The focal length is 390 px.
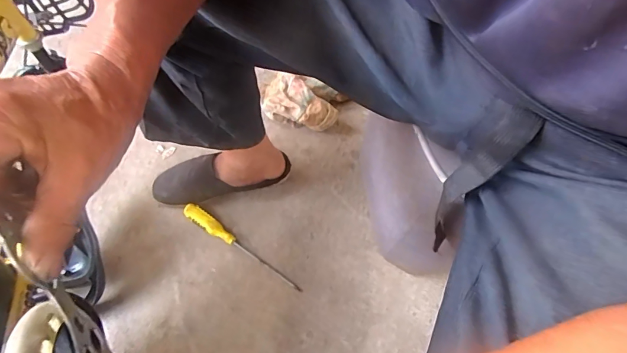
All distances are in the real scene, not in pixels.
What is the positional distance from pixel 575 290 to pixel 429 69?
0.203m

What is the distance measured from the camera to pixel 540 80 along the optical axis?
0.216m

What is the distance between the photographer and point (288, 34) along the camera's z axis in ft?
1.209

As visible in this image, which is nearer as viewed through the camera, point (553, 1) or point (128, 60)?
point (553, 1)

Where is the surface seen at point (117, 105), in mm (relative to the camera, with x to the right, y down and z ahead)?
(-118, -43, 234)

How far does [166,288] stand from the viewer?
659 millimetres

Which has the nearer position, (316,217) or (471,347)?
(471,347)

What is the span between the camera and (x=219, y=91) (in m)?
0.486

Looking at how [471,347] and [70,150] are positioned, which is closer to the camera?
[70,150]

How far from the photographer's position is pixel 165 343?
0.617 metres

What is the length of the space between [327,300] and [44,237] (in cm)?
52.0

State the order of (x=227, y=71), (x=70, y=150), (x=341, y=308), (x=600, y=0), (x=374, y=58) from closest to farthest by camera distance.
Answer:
(x=600, y=0) → (x=70, y=150) → (x=374, y=58) → (x=227, y=71) → (x=341, y=308)

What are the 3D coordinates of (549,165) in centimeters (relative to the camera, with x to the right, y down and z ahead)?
(17.4, -0.8, 28.7)

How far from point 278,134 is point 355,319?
39.5 centimetres

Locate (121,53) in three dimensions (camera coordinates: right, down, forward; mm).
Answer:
(-121, -77, 244)

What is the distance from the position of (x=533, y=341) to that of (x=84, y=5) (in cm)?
86.8

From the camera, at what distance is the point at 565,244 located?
0.264 metres

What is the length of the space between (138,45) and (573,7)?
0.790 feet

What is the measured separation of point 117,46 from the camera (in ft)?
0.800

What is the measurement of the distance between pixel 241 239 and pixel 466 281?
48.5cm

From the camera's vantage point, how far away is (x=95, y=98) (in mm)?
224

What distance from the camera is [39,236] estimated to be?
0.652 ft

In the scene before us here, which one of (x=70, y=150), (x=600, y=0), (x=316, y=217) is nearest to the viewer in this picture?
(x=600, y=0)
